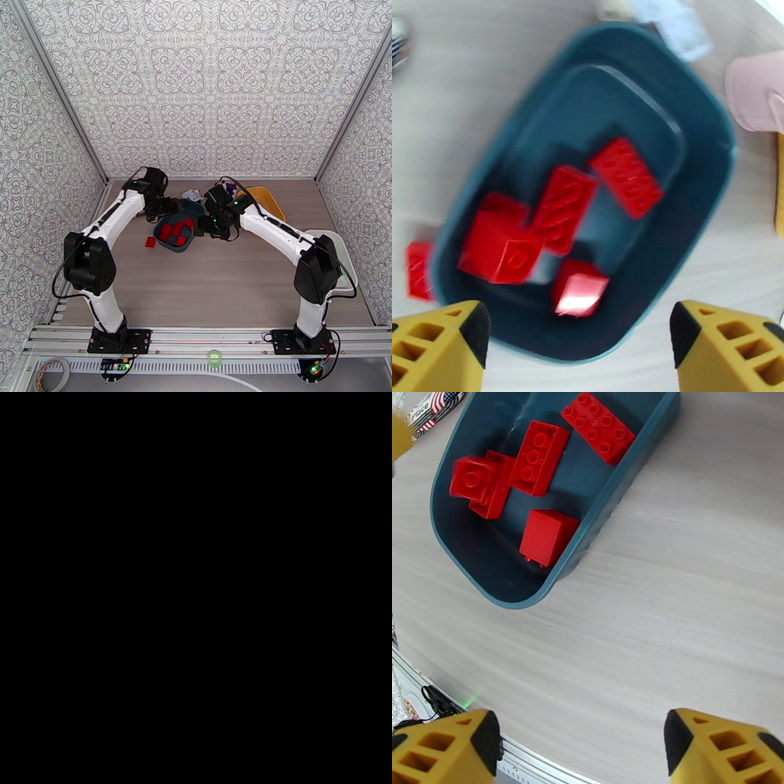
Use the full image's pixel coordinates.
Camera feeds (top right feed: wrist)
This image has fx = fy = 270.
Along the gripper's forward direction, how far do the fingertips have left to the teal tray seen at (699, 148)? 0.15 m
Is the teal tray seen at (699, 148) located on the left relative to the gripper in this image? no
